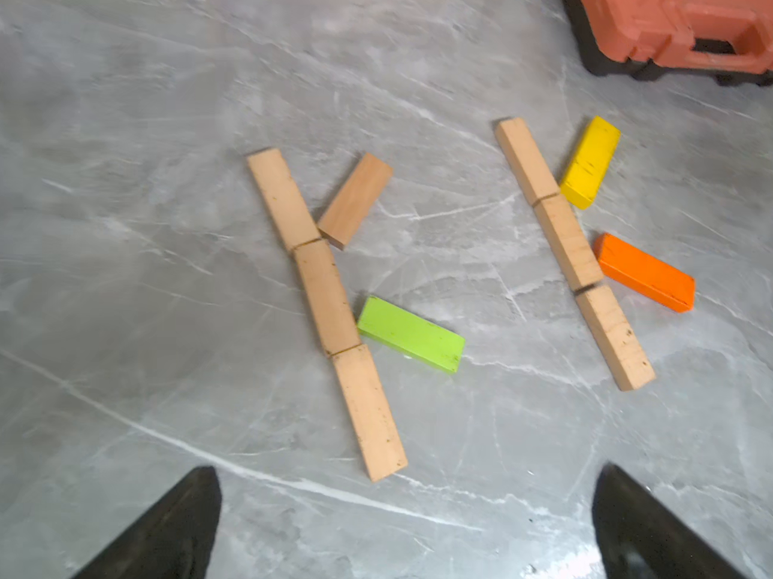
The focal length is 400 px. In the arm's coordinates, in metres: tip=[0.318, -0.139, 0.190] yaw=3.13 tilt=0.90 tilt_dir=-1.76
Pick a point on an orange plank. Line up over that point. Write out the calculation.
Orange plank: pixel (647, 272)
Going straight down, the gripper lands at: (342, 466)
Offset right in the picture ≈ 0.247 m
Offset up in the picture ≈ 0.138 m
Picture right, in the arm's axes = (cos(yaw), sin(yaw)) = (cos(3.13), sin(3.13)) = (-1.000, 0.012)
Picture up, in the arm's axes = (-sin(yaw), cos(yaw)) = (-0.012, -1.000)
Move = offset right * picture right + offset up * picture up = 0.247 * (-1.000, 0.012) + 0.138 * (-0.012, -1.000) = (-0.249, -0.135) m
New position = tip + move = (0.318, -0.139) + (-0.249, -0.135) = (0.069, -0.274) m
Length of the move = sqrt((-0.249)^2 + (-0.135)^2) = 0.283 m
Lined up before the move (within 0.02 m)? 0.283 >= 0.02, so no
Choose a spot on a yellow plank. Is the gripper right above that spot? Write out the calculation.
Yellow plank: pixel (591, 160)
Going straight down, the gripper lands at: (342, 466)
Offset right in the picture ≈ 0.210 m
Offset up in the picture ≈ 0.236 m
Picture right, in the arm's axes = (cos(yaw), sin(yaw)) = (cos(3.13), sin(3.13)) = (-1.000, 0.012)
Picture up, in the arm's axes = (-sin(yaw), cos(yaw)) = (-0.012, -1.000)
Move = offset right * picture right + offset up * picture up = 0.210 * (-1.000, 0.012) + 0.236 * (-0.012, -1.000) = (-0.213, -0.233) m
New position = tip + move = (0.318, -0.139) + (-0.213, -0.233) = (0.105, -0.372) m
Length of the move = sqrt((-0.213)^2 + (-0.233)^2) = 0.316 m
Lined up (within 0.02 m)? 0.316 >= 0.02, so no
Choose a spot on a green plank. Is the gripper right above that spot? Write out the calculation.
Green plank: pixel (410, 333)
Going straight down, the gripper lands at: (342, 466)
Offset right in the picture ≈ 0.041 m
Offset up in the picture ≈ 0.078 m
Picture right, in the arm's axes = (cos(yaw), sin(yaw)) = (cos(3.13), sin(3.13)) = (-1.000, 0.012)
Picture up, in the arm's axes = (-sin(yaw), cos(yaw)) = (-0.012, -1.000)
Move = offset right * picture right + offset up * picture up = 0.041 * (-1.000, 0.012) + 0.078 * (-0.012, -1.000) = (-0.042, -0.078) m
New position = tip + move = (0.318, -0.139) + (-0.042, -0.078) = (0.276, -0.217) m
Length of the move = sqrt((-0.042)^2 + (-0.078)^2) = 0.089 m
Lined up (within 0.02 m)? 0.089 >= 0.02, so no
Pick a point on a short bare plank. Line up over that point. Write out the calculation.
Short bare plank: pixel (355, 200)
Going straight down, the gripper lands at: (342, 466)
Offset right in the picture ≈ -0.003 m
Offset up in the picture ≈ 0.171 m
Picture right, in the arm's axes = (cos(yaw), sin(yaw)) = (cos(3.13), sin(3.13)) = (-1.000, 0.012)
Picture up, in the arm's axes = (-sin(yaw), cos(yaw)) = (-0.012, -1.000)
Move = offset right * picture right + offset up * picture up = -0.003 * (-1.000, 0.012) + 0.171 * (-0.012, -1.000) = (0.001, -0.171) m
New position = tip + move = (0.318, -0.139) + (0.001, -0.171) = (0.319, -0.310) m
Length of the move = sqrt(0.001^2 + (-0.171)^2) = 0.171 m
Lined up before the move (within 0.02 m)? 0.171 >= 0.02, so no
